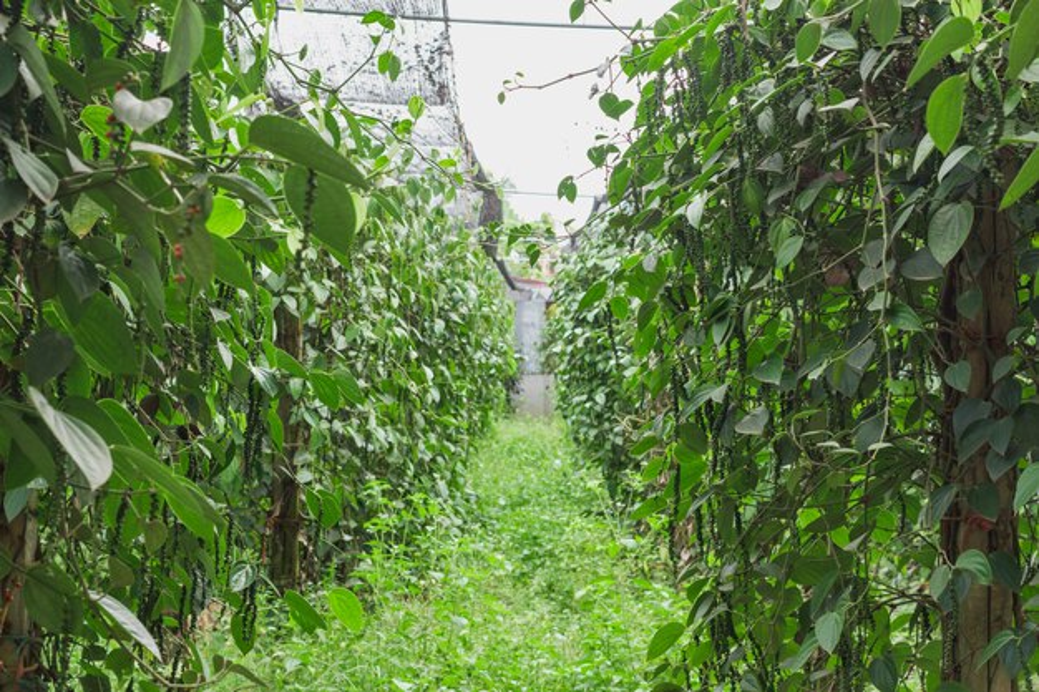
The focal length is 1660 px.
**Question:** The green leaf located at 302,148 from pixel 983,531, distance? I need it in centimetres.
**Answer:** 99.1 centimetres or so.

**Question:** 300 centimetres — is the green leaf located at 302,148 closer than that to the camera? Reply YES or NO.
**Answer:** YES

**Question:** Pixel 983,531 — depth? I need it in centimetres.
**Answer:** Roughly 211.4 centimetres.

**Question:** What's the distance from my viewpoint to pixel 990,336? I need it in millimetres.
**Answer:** Close to 2109 millimetres.

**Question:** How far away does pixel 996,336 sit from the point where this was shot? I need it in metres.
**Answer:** It's 2.108 metres away.

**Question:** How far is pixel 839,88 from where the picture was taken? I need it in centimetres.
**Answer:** Estimated at 215.8 centimetres.

